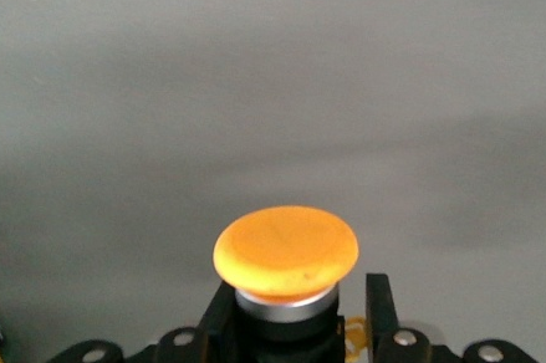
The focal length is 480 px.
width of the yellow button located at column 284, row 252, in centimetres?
3.8 cm
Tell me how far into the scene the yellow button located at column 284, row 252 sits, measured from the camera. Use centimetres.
12.5 cm
